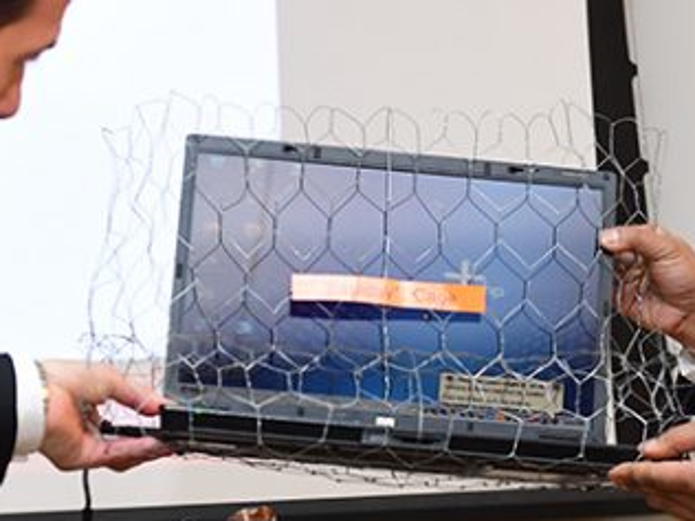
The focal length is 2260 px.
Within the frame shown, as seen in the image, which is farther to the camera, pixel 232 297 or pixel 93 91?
pixel 93 91

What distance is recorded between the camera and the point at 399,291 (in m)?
1.82

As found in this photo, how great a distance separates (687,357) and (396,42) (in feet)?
3.11

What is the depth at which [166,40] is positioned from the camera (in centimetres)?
305

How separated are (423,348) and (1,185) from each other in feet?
4.39

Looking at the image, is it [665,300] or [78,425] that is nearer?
[78,425]

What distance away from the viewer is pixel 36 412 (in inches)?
72.3

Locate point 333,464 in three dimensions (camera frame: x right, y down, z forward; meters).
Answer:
(-0.01, 0.17, 1.87)

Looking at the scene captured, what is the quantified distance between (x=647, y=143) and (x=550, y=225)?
4.20 feet

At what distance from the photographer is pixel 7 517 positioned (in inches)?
119

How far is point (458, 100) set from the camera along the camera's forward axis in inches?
121

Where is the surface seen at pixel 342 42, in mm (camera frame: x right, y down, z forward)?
(-7, -295, 3069)

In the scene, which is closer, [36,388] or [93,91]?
[36,388]

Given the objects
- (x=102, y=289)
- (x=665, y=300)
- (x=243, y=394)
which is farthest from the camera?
(x=102, y=289)

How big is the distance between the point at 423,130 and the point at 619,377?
788 millimetres

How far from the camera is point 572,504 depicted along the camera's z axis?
3.10 metres

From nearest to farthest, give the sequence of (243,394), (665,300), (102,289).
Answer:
(243,394) → (665,300) → (102,289)

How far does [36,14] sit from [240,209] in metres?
0.40

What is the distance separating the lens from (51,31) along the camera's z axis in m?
1.52

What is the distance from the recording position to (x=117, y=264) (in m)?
2.94

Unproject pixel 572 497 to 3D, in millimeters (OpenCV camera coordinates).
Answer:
(311, 328, 3107)

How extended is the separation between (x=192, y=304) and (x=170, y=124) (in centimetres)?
124

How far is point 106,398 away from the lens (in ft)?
6.30
